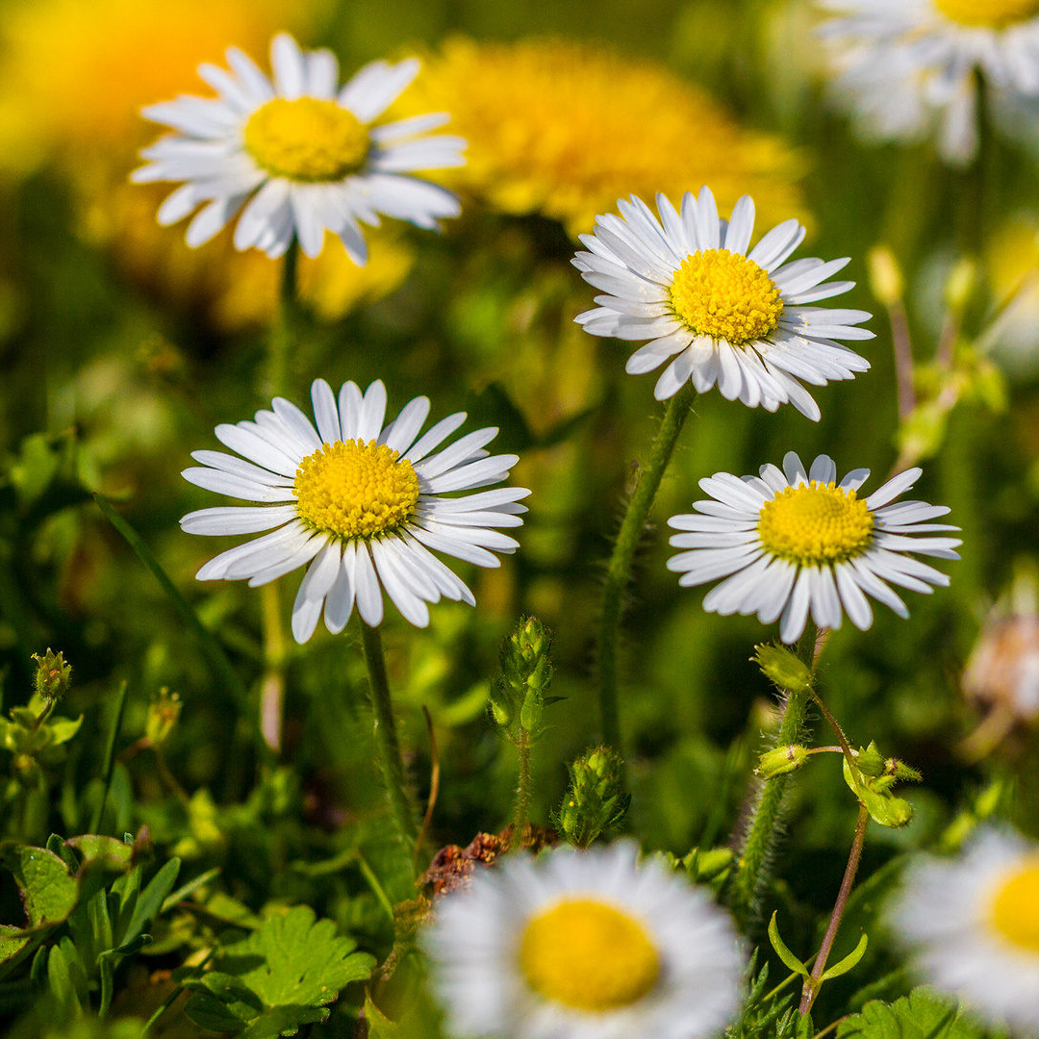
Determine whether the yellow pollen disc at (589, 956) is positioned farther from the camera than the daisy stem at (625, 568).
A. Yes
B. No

B

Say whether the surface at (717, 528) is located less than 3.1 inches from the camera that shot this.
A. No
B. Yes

A

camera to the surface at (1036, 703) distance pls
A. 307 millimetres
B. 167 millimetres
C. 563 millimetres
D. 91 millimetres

B

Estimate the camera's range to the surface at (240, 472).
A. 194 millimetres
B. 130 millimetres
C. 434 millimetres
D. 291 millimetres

B

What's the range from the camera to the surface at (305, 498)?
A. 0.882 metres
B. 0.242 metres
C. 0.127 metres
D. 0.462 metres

C

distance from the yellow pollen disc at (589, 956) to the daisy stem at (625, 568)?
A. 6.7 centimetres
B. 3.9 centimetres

B

